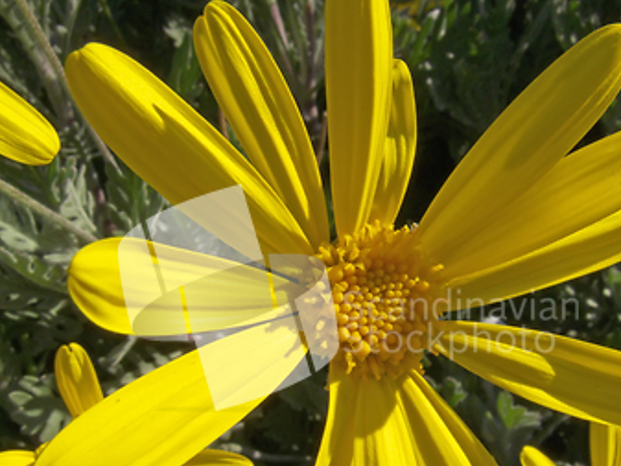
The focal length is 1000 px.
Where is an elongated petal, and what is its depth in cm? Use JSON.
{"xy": [358, 78], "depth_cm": 9.8}
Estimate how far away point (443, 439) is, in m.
0.109
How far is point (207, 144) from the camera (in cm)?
9.2
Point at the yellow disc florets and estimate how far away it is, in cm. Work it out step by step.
Location: (382, 301)
Endpoints: (374, 223), (389, 374)
Apparent size = √((389 - 374)² + (374 - 223)²) = 152 px
True size ≈ 1.6 cm
Depth = focal length · true size / apparent size = 1000 · 1.6 / 152 = 10.5 cm
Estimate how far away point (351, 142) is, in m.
0.103
